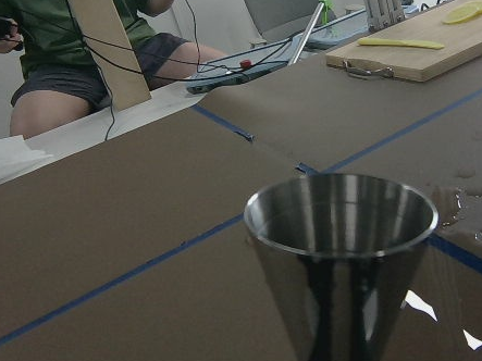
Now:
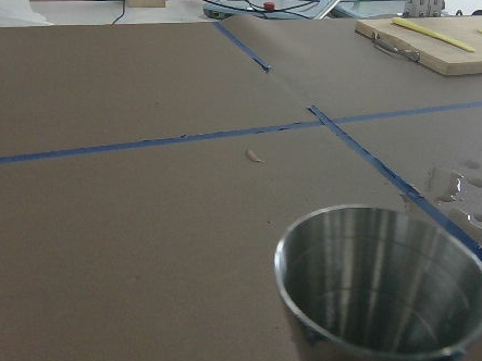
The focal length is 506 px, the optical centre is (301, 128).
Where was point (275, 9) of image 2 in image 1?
[252, 64]
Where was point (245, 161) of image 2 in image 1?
[246, 250]
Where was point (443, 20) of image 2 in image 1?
[407, 22]
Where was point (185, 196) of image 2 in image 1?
[195, 310]
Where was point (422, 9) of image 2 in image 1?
[385, 18]
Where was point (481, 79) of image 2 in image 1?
[458, 73]
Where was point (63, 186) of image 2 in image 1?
[80, 340]
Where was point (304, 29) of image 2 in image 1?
[278, 82]
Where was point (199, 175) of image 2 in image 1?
[205, 282]
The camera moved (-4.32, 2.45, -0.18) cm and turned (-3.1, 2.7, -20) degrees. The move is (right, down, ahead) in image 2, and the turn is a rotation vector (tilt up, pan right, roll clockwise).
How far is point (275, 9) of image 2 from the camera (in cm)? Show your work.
In image 1: (252, 64)
Lens distortion: small
Without the rotation = (252, 64) rotated by (3.1, -2.7, 20) degrees = (258, 19)
Shift in x = 258 − 275 = -17 px
Pixels from centre = 258 − 301 = -43 px
Depth = (focal length × move right − pixels from centre × move ahead) ÷ shift = (506 × (-4.32) − (-43) × (-0.18)) ÷ (-17) = (-2185.92 − 7.74) ÷ (-17) = -2193.66 ÷ (-17) = 129.0 cm
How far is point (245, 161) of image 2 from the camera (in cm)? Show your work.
In image 1: (246, 250)
Lens distortion: small
Without the rotation = (246, 250) rotated by (3.1, -2.7, 20) degrees = (189, 193)
Shift in x = 189 − 245 = -56 px
Pixels from centre = 189 − 301 = -112 px
Depth = (focal length × move right − pixels from centre × move ahead) ÷ shift = (506 × (-4.32) − (-112) × (-0.18)) ÷ (-56) = (-2185.92 − 20.16) ÷ (-56) = -2206.08 ÷ (-56) = 39.4 cm
